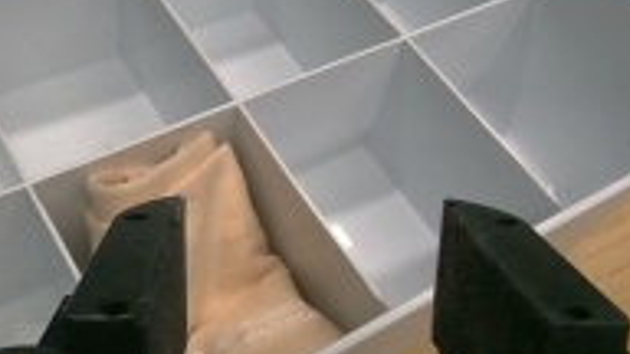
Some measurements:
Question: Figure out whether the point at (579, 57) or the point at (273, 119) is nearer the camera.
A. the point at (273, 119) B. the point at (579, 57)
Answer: A

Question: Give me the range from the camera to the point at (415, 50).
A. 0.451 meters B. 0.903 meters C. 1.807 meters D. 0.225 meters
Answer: D

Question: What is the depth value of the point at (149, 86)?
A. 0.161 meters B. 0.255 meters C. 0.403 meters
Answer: B

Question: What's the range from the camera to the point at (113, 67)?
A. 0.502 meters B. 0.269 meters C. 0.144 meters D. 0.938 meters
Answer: B

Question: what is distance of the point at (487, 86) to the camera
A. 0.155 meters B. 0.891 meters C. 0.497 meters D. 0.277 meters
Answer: D

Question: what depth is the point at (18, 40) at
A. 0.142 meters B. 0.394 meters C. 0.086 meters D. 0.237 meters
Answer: D

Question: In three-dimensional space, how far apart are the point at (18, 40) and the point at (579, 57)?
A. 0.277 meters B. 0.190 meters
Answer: B

